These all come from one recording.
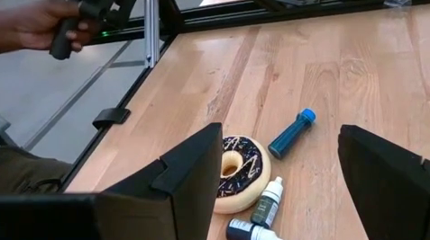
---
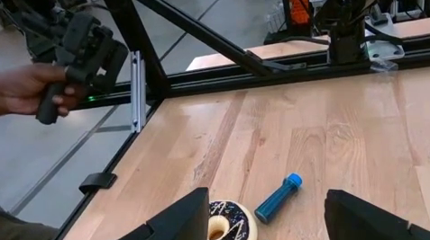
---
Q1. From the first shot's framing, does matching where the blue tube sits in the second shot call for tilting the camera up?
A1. yes

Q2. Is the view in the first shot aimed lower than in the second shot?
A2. yes

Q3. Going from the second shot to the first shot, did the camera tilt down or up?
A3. down

